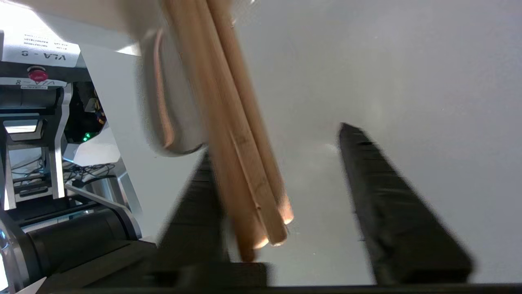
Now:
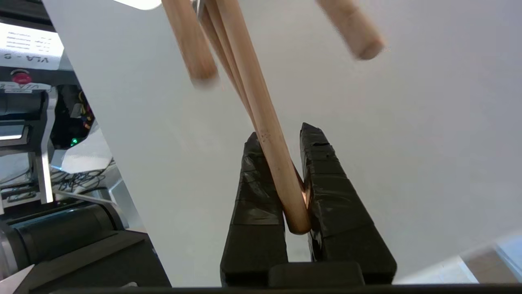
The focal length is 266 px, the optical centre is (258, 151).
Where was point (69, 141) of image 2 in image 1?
[83, 135]
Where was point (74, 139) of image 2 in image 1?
[87, 134]
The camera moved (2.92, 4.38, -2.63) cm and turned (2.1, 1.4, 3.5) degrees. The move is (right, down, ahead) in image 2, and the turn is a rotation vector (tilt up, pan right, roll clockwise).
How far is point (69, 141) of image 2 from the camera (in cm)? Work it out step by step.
Same point in image 1: (83, 135)
Lens distortion: small
Without the rotation = (83, 135) rotated by (-2.1, -1.4, -3.5) degrees = (73, 156)
Shift in y = 156 − 141 = 15 px
Pixels from centre = 156 − 151 = 5 px
Depth = (focal length × move down − pixels from centre × move ahead) ÷ shift = (266 × 4.38 − 5 × (-2.63)) ÷ 15 = (1165.08 − (-13.15)) ÷ 15 = 1178.23 ÷ 15 = 78.5 cm
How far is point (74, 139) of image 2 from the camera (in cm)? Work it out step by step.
Same point in image 1: (87, 134)
Lens distortion: small
Without the rotation = (87, 134) rotated by (-2.1, -1.4, -3.5) degrees = (77, 154)
Shift in y = 154 − 139 = 15 px
Pixels from centre = 154 − 151 = 3 px
Depth = (focal length × move down − pixels from centre × move ahead) ÷ shift = (266 × 4.38 − 3 × (-2.63)) ÷ 15 = (1165.08 − (-7.89)) ÷ 15 = 1172.97 ÷ 15 = 78.2 cm
